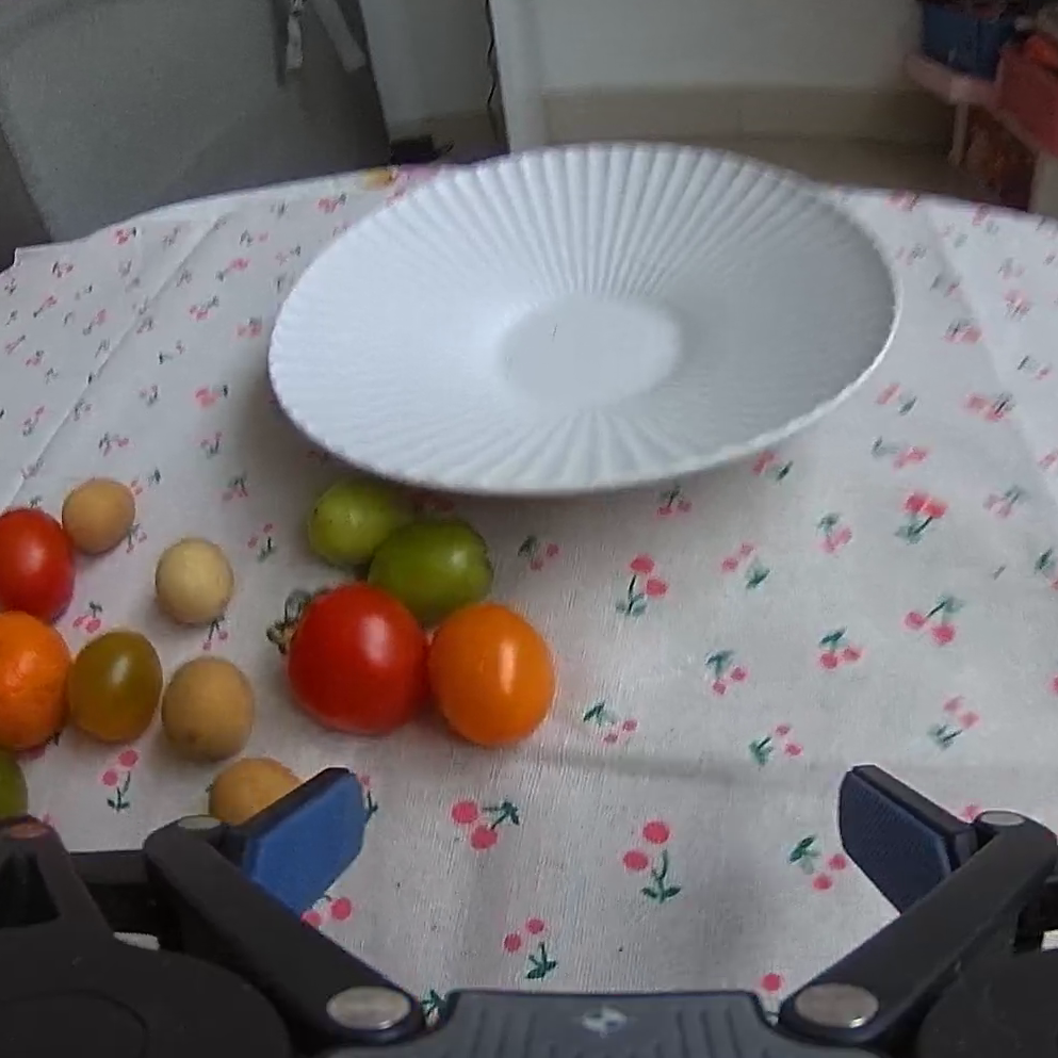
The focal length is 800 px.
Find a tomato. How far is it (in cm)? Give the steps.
Location: (355, 650)
Endpoints: (356, 583), (356, 732)
Span in the image = 732 - 583 = 149 px
Real span ≈ 3.7 cm
Distance = focal length × real span / span in the image = 800 × 3.7 / 149 = 19.9 cm
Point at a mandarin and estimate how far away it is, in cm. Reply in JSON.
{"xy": [12, 660], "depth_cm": 18.2}
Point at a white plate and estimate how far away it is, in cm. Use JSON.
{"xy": [604, 313], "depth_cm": 28.9}
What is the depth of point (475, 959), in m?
0.162
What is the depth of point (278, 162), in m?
0.721
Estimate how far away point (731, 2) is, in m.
0.985
